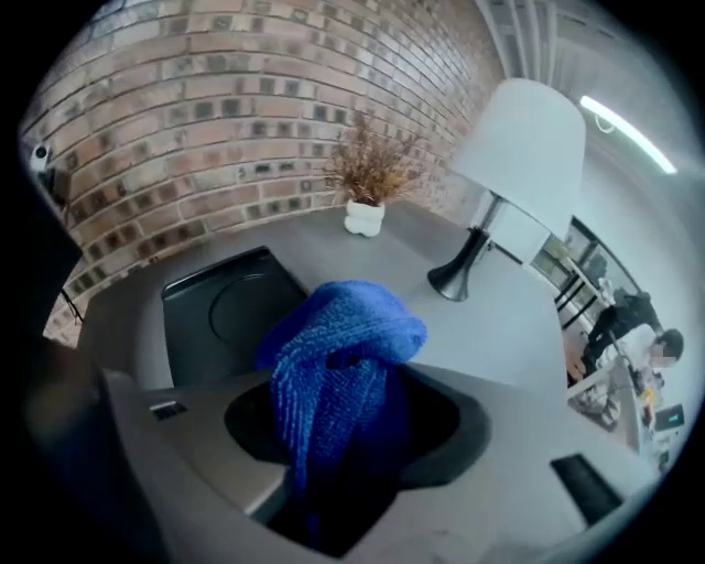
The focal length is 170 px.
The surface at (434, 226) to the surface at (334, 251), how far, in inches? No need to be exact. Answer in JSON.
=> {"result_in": 17}
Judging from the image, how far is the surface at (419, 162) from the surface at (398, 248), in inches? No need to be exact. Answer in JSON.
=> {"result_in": 31}
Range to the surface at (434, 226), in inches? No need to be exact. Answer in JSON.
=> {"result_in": 23}
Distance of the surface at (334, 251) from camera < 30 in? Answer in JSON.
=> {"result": true}
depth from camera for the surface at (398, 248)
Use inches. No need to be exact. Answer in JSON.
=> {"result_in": 16}
